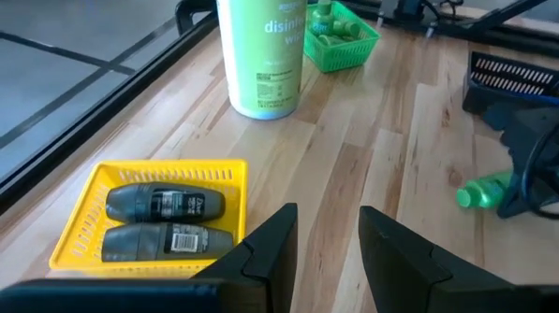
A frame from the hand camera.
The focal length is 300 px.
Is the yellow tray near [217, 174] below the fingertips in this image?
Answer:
No.
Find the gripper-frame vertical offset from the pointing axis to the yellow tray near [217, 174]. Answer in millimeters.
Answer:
For the arm to point straight at the yellow tray near [217, 174], its up/down shift in the gripper's frame is 59 mm down.
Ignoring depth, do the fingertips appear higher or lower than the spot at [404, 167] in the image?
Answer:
In the image, the fingertips appear lower than the spot at [404, 167].
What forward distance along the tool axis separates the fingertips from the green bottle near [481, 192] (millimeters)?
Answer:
Roughly 219 mm.
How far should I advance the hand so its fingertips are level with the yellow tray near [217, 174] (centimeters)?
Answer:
I'd say 20.6 cm.
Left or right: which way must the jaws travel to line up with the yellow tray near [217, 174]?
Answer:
It's left for the yellow tray near [217, 174].
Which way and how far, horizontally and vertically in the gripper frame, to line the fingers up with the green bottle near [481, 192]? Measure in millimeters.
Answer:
It's 195 mm to the right and 86 mm down.
